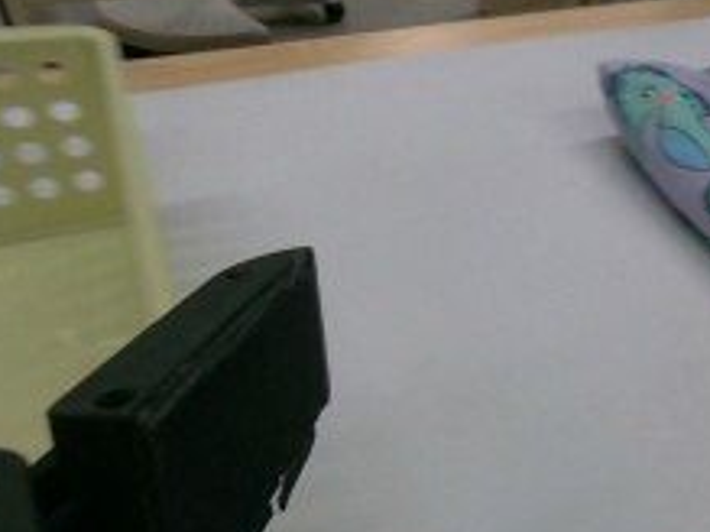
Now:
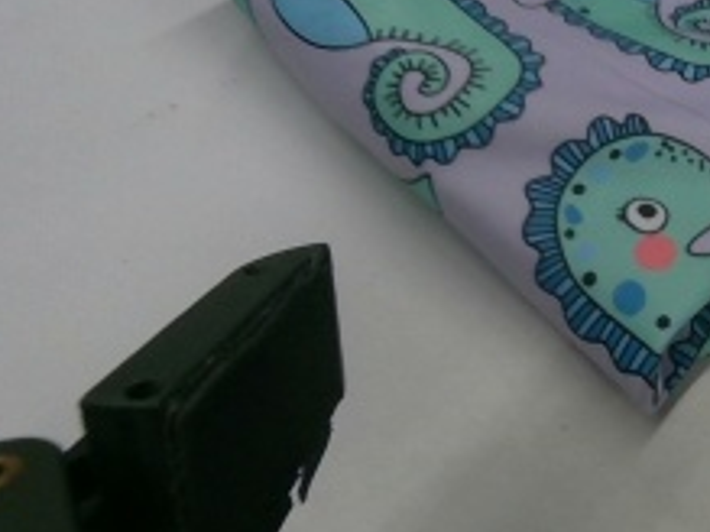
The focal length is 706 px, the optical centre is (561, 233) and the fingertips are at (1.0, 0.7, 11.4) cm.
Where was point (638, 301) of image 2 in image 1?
out of view
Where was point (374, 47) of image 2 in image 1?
out of view
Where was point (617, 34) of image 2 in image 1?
out of view
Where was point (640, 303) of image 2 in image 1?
out of view
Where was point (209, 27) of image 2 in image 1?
[597, 148]
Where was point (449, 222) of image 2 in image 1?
out of view
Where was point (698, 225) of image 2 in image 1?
out of view
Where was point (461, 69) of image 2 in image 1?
out of view
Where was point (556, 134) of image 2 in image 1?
out of view
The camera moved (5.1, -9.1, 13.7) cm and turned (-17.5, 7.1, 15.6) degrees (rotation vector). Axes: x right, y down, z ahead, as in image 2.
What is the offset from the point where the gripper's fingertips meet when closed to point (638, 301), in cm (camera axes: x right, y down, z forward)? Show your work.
In image 1: out of view, so can't triangulate
Estimated depth ≈ 13.4 cm
Right of the camera = (x − centre x) × depth / focal length = (638 − 561) × 13.4 / 706 = 1.5 cm
Down from the camera = (y − centre y) × depth / focal length = (301 − 233) × 13.4 / 706 = 1.3 cm
Offset = (right, down, depth) − fingertips = (1.5, 1.3, 13.4) − (1.0, 0.7, 11.4) = (0.5, 0.6, 2.0) cm
Is that point where the fingertips would close? no
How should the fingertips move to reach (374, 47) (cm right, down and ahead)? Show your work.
In image 1: out of view, so can't triangulate
Estimated depth ≈ 16.3 cm
Right of the camera = (x − centre x) × depth / focal length = (374 − 561) × 16.3 / 706 = -4.3 cm
Down from the camera = (y − centre y) × depth / focal length = (47 − 233) × 16.3 / 706 = -4.3 cm
Offset = (right, down, depth) − fingertips = (-4.3, -4.3, 16.3) − (1.0, 0.7, 11.4) = (-5.3, -5.0, 4.9) cm
Is that point where the fingertips would close? no
